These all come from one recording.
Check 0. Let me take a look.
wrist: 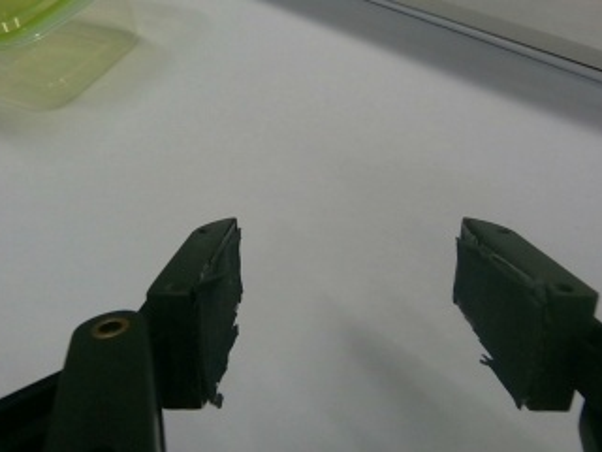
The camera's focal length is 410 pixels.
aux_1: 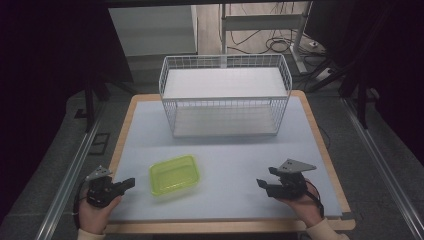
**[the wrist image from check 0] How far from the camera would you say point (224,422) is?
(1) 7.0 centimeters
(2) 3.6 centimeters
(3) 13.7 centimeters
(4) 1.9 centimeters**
3

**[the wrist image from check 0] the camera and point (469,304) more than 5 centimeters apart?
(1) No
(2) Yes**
2

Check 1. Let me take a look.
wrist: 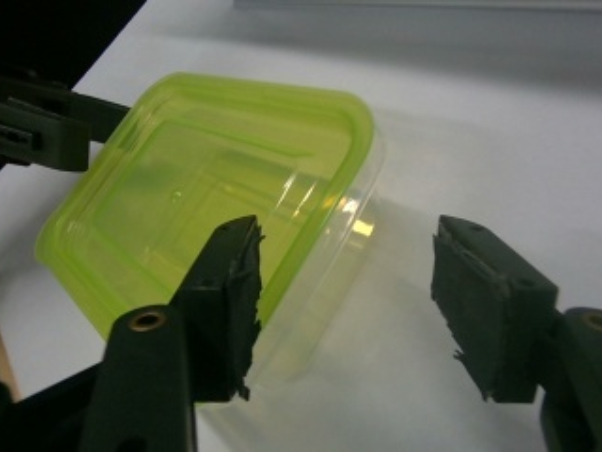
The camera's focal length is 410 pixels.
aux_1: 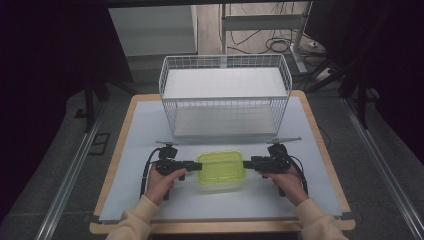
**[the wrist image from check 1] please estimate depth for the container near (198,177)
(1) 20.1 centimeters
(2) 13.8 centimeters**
1

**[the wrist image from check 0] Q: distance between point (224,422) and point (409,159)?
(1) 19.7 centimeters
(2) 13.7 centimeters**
2

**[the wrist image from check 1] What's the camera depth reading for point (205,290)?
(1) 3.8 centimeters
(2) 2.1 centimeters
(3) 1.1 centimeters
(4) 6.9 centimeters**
4

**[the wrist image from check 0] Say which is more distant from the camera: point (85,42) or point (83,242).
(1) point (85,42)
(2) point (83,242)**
1

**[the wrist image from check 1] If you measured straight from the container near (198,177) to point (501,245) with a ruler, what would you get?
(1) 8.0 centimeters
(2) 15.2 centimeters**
2

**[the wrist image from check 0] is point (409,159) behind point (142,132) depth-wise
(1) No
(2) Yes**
1

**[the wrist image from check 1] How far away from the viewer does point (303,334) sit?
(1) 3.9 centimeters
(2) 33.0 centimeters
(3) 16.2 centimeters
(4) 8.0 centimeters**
3

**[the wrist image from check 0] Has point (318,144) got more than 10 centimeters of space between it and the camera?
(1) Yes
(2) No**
1

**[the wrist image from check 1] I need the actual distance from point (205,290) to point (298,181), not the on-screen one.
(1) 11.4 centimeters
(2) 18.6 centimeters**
1

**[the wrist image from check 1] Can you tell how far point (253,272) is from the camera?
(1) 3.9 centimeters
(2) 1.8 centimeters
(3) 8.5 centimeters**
3

